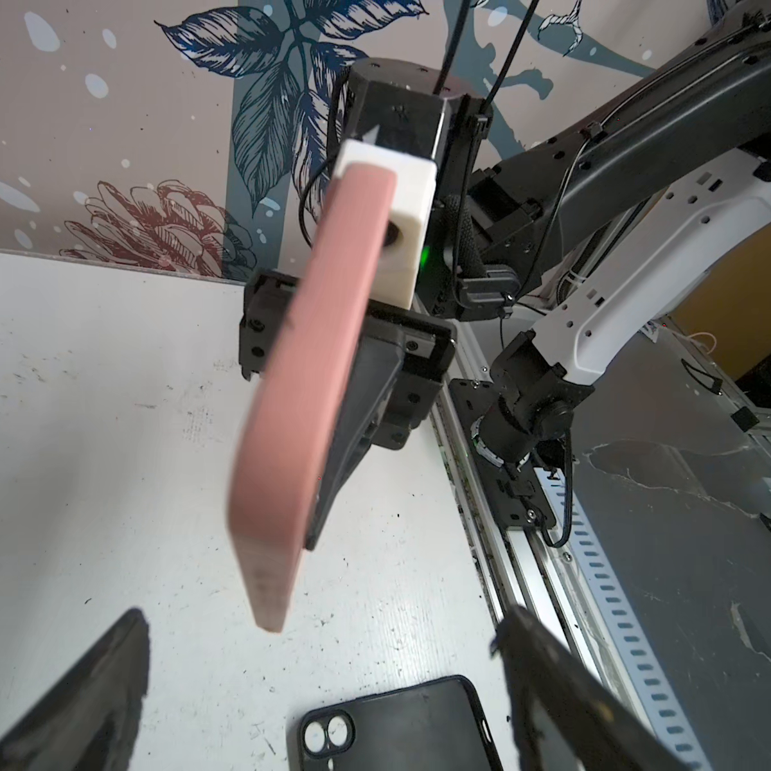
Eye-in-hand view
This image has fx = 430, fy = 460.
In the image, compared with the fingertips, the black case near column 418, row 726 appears lower.
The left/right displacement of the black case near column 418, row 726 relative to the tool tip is 3.0 in right.
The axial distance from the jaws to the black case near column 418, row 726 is 4.8 in.
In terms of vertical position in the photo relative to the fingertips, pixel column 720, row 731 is further down.
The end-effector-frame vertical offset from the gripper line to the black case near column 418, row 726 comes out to 11.3 in down.
